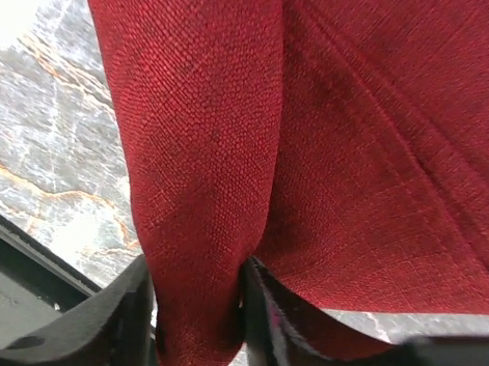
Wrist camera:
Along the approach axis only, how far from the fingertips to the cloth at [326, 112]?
Around 17 mm to go.
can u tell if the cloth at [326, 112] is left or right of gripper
I'm going with right.
